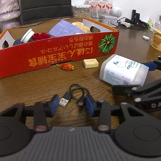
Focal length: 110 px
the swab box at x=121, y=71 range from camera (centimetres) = 16.5
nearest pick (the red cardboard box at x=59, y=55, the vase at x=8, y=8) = red cardboard box
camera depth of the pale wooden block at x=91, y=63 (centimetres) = 23.7
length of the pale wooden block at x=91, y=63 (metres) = 0.035
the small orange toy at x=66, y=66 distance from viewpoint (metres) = 0.230
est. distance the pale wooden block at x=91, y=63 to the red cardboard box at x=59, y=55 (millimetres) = 73
